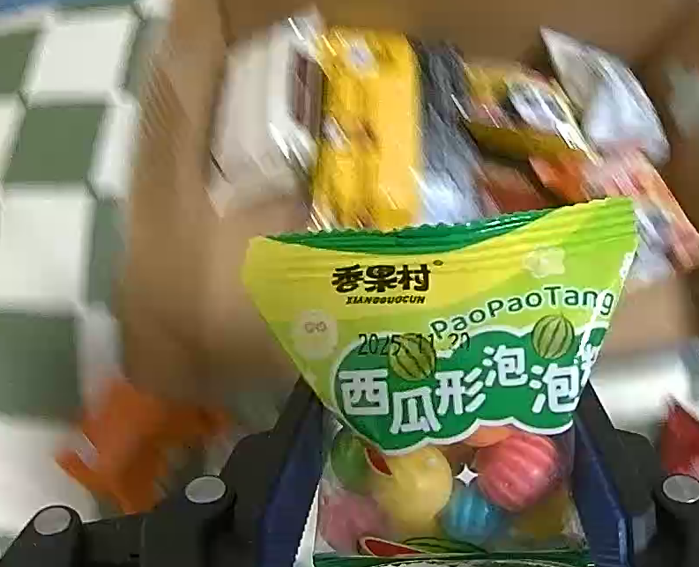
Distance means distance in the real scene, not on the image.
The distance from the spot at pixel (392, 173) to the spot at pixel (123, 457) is 0.225 m.
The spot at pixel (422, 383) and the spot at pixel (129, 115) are 0.334 m apart.
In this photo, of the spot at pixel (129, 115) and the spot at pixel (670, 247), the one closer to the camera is the spot at pixel (670, 247).
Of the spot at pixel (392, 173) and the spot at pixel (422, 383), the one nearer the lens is the spot at pixel (422, 383).
